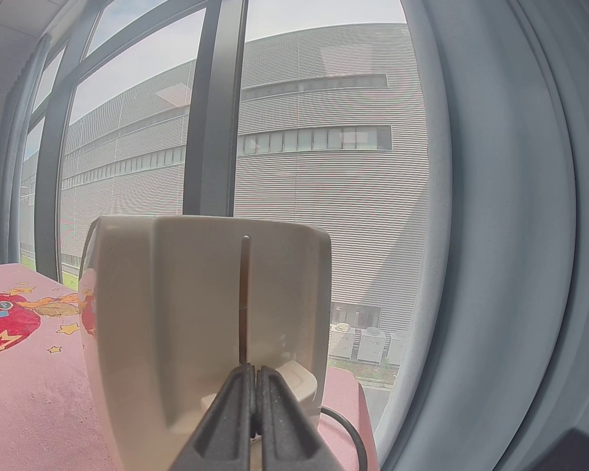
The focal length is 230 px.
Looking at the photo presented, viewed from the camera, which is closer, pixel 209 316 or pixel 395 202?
pixel 209 316

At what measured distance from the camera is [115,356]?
0.055 m

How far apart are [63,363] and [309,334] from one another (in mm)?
275

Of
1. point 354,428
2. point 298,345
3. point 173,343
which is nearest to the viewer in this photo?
point 173,343

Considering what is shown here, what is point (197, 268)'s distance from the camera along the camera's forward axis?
75 millimetres

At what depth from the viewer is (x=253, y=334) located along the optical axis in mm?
90

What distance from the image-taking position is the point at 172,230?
69 mm

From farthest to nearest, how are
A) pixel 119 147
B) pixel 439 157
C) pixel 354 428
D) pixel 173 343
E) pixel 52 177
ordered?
pixel 52 177 > pixel 119 147 > pixel 439 157 > pixel 354 428 > pixel 173 343

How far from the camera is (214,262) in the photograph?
0.079 metres

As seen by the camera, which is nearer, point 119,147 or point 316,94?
point 316,94

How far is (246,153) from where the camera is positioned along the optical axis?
2.086 ft

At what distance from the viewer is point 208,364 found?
0.248ft

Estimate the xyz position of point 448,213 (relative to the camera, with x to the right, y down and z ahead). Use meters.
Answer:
(0.246, -0.037, 0.336)

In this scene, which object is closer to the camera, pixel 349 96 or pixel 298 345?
pixel 298 345

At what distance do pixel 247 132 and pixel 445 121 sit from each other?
0.503 meters

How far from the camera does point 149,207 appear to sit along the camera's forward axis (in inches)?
30.02

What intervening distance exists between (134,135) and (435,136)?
1.046 metres

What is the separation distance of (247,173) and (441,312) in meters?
0.566

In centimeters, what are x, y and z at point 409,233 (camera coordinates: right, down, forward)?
(27.0, -0.7, 52.2)

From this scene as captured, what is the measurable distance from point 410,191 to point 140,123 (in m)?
1.018

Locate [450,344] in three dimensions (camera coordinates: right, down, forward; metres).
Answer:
(0.253, 0.166, 0.309)

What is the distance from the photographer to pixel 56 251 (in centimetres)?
102.2

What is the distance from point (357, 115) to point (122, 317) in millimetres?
630
